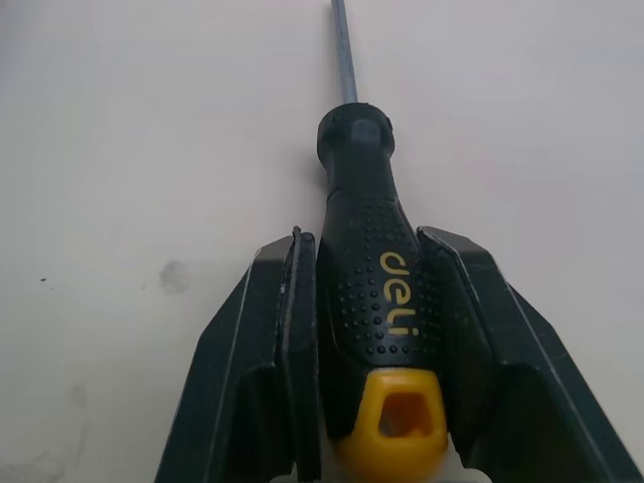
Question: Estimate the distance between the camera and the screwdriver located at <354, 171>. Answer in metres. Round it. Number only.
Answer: 0.10

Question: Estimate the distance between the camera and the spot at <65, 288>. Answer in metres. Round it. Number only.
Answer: 0.10

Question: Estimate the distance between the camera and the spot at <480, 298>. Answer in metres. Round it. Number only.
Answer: 0.06

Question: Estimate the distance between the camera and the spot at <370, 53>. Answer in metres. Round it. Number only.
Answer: 0.15

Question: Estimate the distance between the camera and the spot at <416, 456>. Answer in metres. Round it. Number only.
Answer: 0.06

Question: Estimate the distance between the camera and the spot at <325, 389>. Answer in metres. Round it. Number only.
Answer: 0.07

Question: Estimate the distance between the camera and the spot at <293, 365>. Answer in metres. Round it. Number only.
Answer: 0.06

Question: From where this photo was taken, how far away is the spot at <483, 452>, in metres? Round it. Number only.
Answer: 0.06

